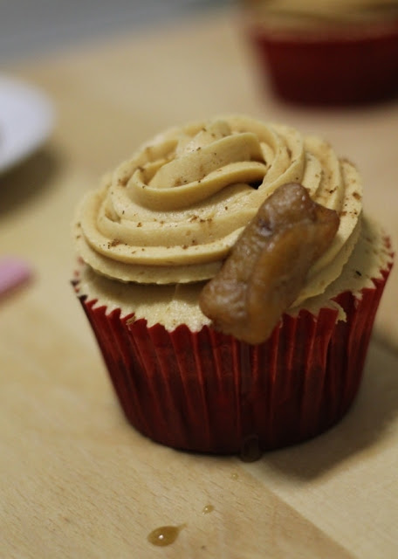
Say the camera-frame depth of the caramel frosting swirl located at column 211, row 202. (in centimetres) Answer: About 25.3 centimetres
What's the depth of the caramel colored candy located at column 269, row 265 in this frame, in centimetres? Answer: About 22.7 centimetres
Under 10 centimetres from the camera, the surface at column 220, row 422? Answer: No
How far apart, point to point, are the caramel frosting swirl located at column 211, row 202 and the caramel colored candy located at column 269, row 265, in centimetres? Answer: About 3.1 centimetres
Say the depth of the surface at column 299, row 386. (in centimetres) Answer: About 25.3 centimetres
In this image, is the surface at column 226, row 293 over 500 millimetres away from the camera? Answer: No
